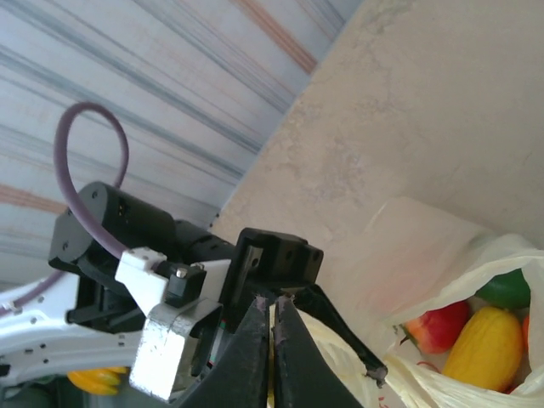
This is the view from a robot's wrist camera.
How far does the red apple at 433,331 lie from the point of view of this shot?
About 0.36 m.
Could you tell me the width of the red apple at 433,331?
It's about 0.04 m across.
How long is the red apple at 433,331 physically?
Best guess, 0.07 m.
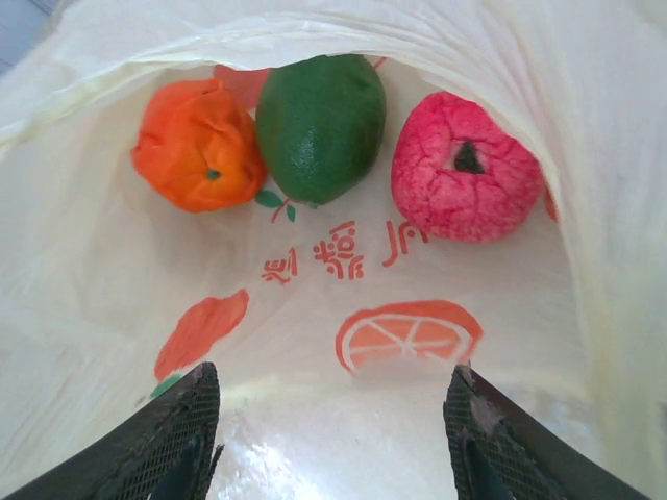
How far does the bag at 112,271 lie from the point of view of this shot?
About 0.30 m.
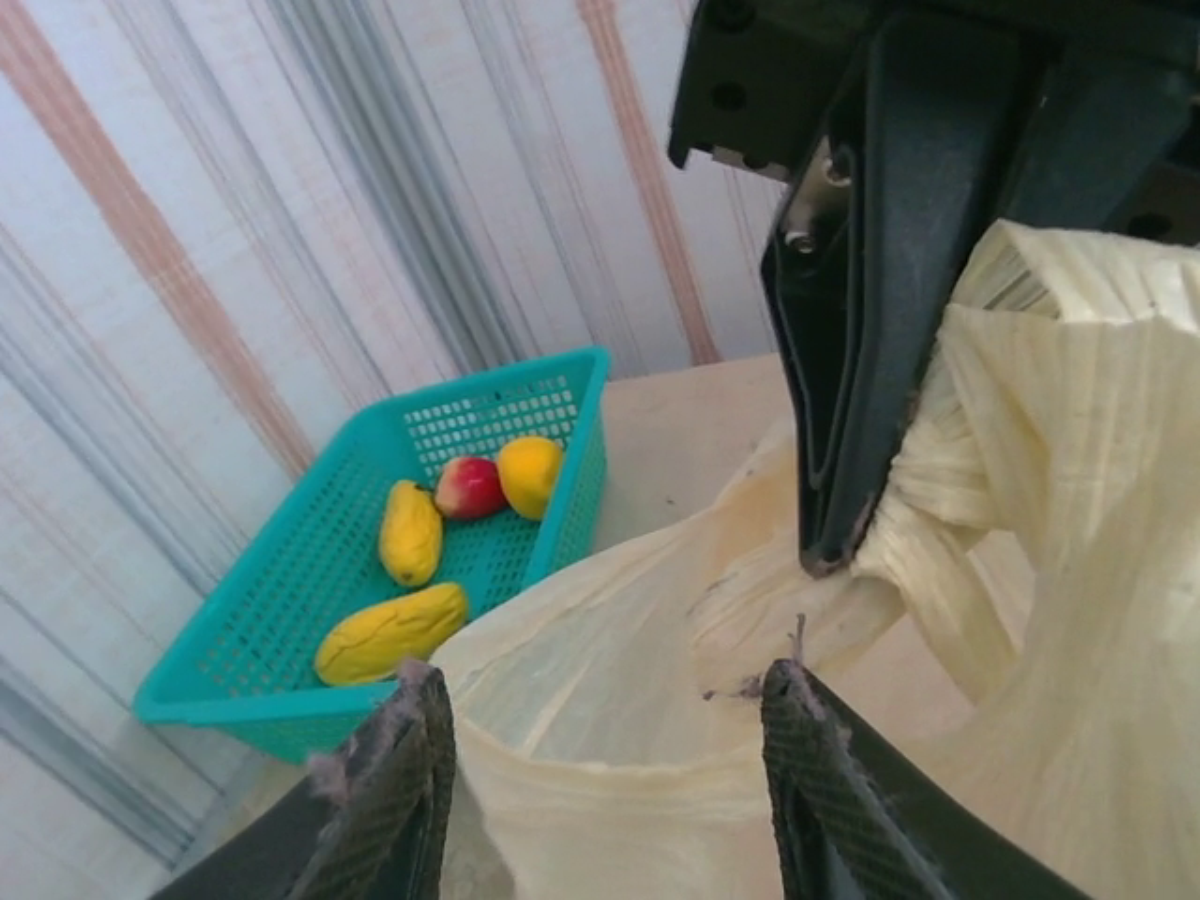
How far does the red apple at 469,492 lie from the point of view of this shot?
About 0.63 m.
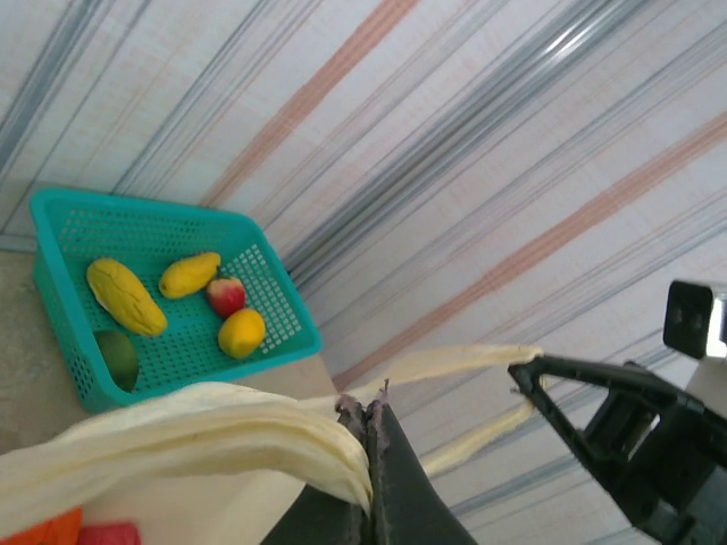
How far does the teal basket at 82,226 lie from the point of view of this shot?
About 0.53 m.
